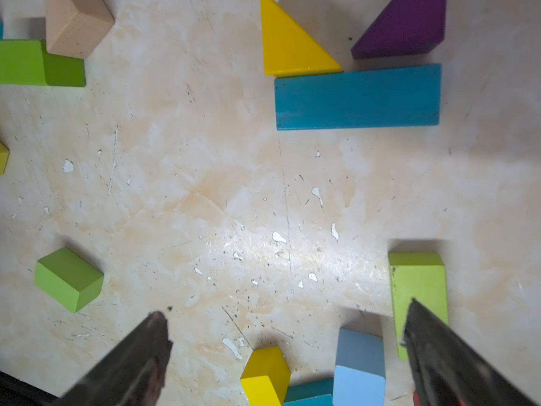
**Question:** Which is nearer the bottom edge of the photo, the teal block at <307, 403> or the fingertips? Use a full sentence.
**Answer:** The teal block at <307, 403> is closer to the bottom edge than the fingertips.

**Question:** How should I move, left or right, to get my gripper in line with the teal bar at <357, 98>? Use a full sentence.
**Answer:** From the hand's current position, the teal bar at <357, 98> is to the right.

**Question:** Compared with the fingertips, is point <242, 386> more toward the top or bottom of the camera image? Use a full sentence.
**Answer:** Point <242, 386> is closer to the bottom edge than the fingertips.

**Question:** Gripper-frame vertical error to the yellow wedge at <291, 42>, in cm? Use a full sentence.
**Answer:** The gripper's vertical error to the yellow wedge at <291, 42>, expressed in its own frame, is 7.9 cm up.

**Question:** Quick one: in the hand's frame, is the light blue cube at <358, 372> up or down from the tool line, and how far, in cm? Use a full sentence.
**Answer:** For the arm to point straight at the light blue cube at <358, 372>, its up/down shift in gripper coordinates is 8.9 cm down.

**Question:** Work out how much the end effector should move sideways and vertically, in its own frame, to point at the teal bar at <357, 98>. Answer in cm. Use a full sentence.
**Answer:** In the gripper's frame, pointing the fingers straight at the teal bar at <357, 98> calls for a shift of 3.7 cm right and 5.3 cm up.

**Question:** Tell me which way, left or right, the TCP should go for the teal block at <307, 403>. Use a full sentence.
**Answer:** The teal block at <307, 403> lies to the gripper's right.

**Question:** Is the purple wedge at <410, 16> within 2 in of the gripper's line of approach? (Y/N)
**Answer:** N

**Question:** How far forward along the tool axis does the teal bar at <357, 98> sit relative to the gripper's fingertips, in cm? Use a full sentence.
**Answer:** The along-axis distance from the fingertips to the teal bar at <357, 98> works out to 9.1 cm.

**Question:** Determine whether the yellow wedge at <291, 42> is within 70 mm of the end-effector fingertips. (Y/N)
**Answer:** N

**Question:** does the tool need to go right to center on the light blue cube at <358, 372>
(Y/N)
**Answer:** Y

